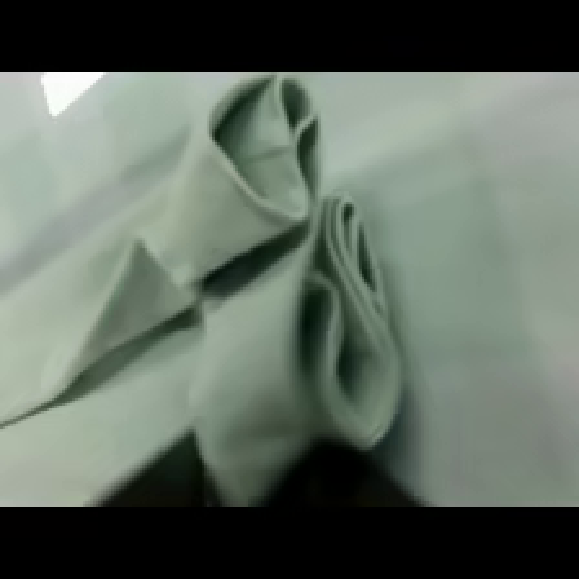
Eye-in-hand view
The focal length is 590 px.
What's the z-distance of the point at (143, 91) from the camera?
(A) 9.1 centimeters
(B) 4.6 centimeters
(C) 18.2 centimeters
C
what is distance of the point at (427, 161) to the camera
(A) 12.8 centimeters
(B) 8.4 centimeters
A
What's the spatial distance between the point at (40, 96) and the point at (42, 164)?
(A) 4.8 centimeters
(B) 1.1 centimeters
(C) 2.3 centimeters
(D) 0.6 centimeters
C
